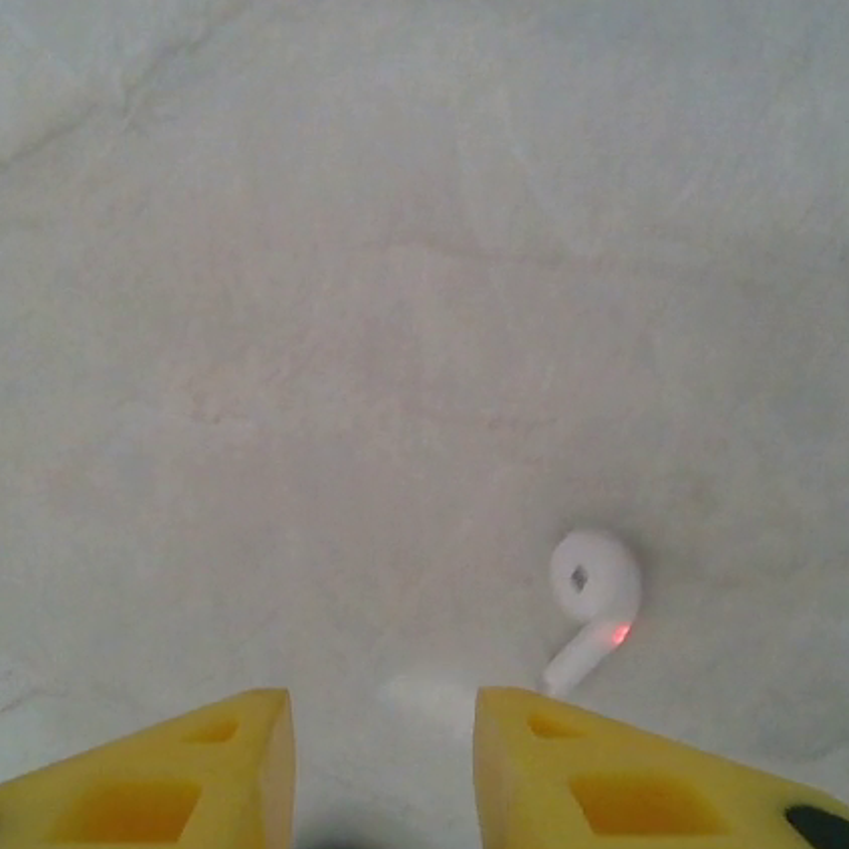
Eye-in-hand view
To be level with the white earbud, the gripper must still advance 0.05 m.
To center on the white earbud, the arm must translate right.
